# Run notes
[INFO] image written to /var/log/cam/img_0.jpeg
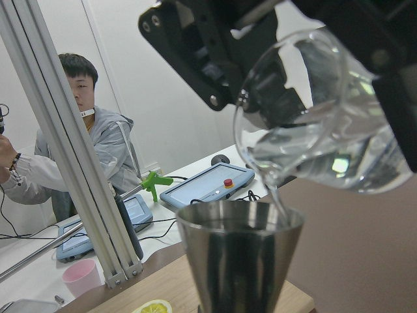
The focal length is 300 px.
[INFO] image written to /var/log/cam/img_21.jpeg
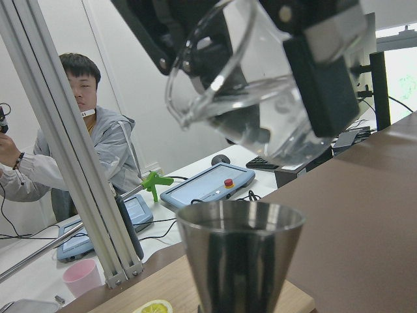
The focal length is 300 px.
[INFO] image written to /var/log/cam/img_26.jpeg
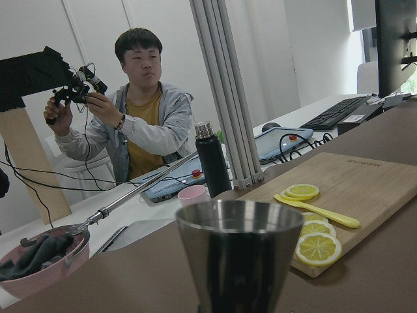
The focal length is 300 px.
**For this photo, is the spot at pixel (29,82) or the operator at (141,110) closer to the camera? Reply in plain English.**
Out of the spot at pixel (29,82) and the operator at (141,110), closest to the camera is the spot at pixel (29,82).

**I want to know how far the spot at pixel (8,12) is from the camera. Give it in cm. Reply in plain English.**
The spot at pixel (8,12) is at a depth of 196.3 cm.

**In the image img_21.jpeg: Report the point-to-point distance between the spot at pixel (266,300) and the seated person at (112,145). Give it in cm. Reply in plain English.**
The 3D distance between the spot at pixel (266,300) and the seated person at (112,145) comes to 118.4 cm.

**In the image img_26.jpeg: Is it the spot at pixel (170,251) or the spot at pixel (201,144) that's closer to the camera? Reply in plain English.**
Depth-wise, of the spot at pixel (170,251) and the spot at pixel (201,144), the nearer is the spot at pixel (170,251).

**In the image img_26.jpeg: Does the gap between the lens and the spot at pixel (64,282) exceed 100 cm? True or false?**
False.

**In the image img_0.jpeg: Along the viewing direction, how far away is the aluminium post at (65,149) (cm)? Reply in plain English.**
From the lens, the aluminium post at (65,149) is about 48.1 cm away.

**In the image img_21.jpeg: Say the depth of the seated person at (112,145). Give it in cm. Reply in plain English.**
The camera is separated from the seated person at (112,145) by 124.9 cm.

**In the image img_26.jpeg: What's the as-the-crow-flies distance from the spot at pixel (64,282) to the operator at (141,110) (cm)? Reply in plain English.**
In the real scene, the spot at pixel (64,282) and the operator at (141,110) are separated by 99.0 cm, point to point.

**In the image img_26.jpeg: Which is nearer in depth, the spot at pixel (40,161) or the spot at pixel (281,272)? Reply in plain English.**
For the spot at pixel (40,161) versus the spot at pixel (281,272), closer to the camera is the spot at pixel (281,272).

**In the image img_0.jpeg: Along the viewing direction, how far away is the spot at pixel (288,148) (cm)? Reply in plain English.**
The spot at pixel (288,148) sits 14.1 cm from the camera.

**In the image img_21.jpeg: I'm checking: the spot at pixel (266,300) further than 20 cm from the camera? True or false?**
False.

